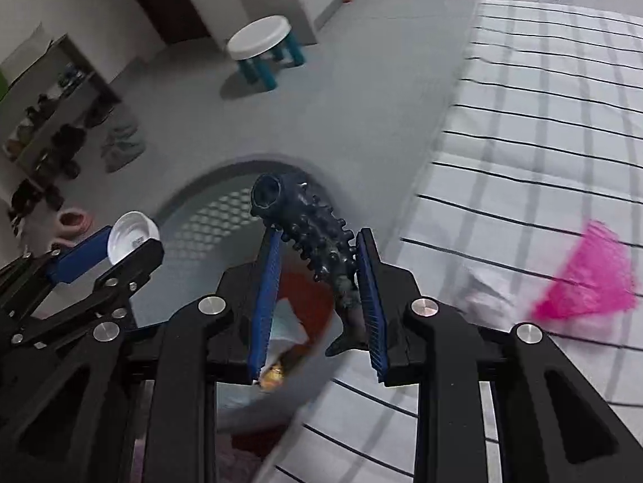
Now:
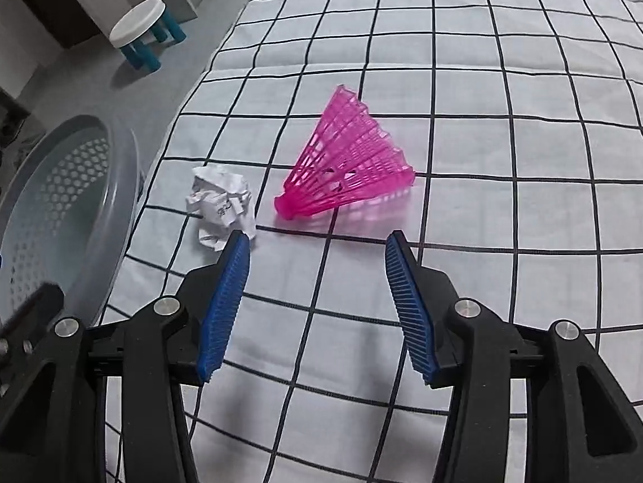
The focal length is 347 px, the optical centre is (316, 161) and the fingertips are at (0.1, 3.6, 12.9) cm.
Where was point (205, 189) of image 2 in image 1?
[483, 292]
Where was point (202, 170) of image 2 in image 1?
[483, 275]
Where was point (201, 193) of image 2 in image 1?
[479, 295]
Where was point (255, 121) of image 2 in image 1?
[502, 223]
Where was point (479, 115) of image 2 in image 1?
out of view
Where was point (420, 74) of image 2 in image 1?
[627, 205]
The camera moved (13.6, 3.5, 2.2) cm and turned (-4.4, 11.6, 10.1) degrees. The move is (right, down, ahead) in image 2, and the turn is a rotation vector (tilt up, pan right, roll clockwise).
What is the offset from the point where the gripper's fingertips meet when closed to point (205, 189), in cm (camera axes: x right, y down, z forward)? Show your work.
Same point in image 1: (483, 292)
Lens distortion: too large to triangulate
Depth: about 18.5 cm
Right of the camera: about -6.1 cm
Down from the camera: about 1.6 cm
Offset = (right, down, depth) - fingertips = (-6.1, 1.6, 18.5) - (0.1, 3.6, 12.9) = (-6.2, -2.0, 5.6) cm
Between the fingers? no
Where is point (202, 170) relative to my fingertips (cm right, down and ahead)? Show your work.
Same point in image 1: (483, 275)
Lens distortion: too large to triangulate
Depth: about 18.9 cm
Right of the camera: about -6.5 cm
Down from the camera: about 0.5 cm
Offset = (right, down, depth) - fingertips = (-6.5, 0.5, 18.9) - (0.1, 3.6, 12.9) = (-6.6, -3.1, 6.0) cm
Between the fingers? no
